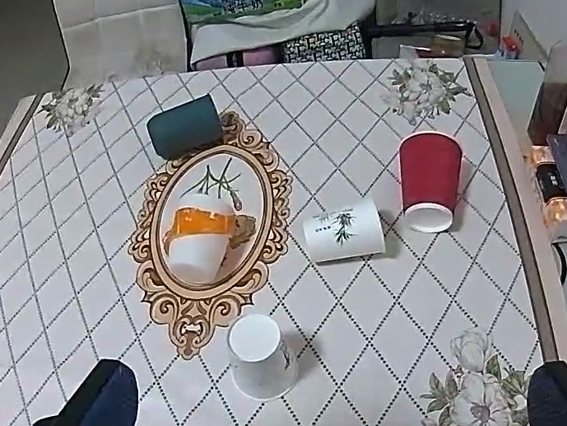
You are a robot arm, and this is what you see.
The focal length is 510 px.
Lengthwise, the red cup located at x=427, y=156 comes in at around 13.4 cm.
The real-world width of the red cup located at x=427, y=156 is close to 7.6 cm.
In this image, the depth of the red cup located at x=427, y=156 is roughly 65.0 cm.
The camera is separated from the white paper cup located at x=350, y=231 by 59.9 cm.
